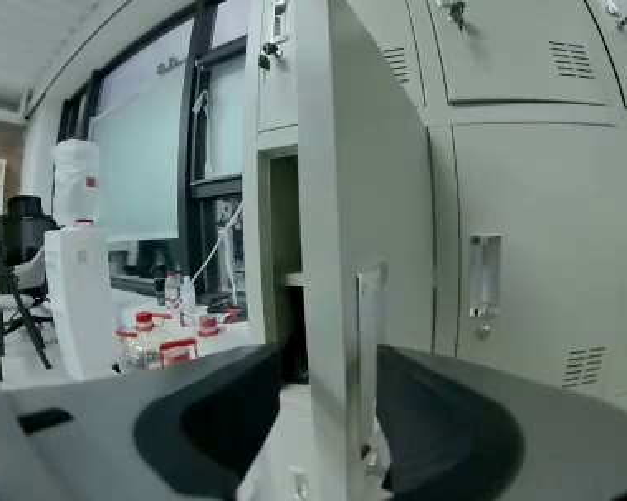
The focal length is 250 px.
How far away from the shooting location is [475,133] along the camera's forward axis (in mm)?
264

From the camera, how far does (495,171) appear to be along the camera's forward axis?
0.26 meters

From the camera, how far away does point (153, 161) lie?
155.8cm

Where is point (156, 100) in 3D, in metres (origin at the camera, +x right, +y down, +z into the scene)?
(-1.206, -1.101, 1.522)

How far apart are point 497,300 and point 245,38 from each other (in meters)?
1.65

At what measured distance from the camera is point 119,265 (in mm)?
1896

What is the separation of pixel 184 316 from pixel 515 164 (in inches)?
38.82

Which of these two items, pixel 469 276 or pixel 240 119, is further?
pixel 240 119

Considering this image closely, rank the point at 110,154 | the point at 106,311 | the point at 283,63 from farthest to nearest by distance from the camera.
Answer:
1. the point at 110,154
2. the point at 106,311
3. the point at 283,63

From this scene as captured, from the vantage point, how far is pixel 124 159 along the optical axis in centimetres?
170.6

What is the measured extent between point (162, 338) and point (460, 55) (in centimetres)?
114.8

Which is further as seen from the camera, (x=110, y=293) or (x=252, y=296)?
(x=110, y=293)

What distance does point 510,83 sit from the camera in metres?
0.23

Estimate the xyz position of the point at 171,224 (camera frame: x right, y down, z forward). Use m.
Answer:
(-0.940, -0.160, 1.531)

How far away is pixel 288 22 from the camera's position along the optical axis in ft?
1.10

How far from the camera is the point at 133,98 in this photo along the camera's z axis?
1650 millimetres

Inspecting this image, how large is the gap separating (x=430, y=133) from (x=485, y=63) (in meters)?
0.14

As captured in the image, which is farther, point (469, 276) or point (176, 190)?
point (176, 190)

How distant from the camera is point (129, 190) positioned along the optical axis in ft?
5.57

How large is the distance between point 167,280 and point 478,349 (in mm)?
1409

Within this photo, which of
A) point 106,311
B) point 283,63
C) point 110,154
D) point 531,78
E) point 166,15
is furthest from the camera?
point 110,154

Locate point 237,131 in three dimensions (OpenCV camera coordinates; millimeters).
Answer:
(-440, -667, 1295)

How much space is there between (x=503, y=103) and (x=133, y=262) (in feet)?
7.65
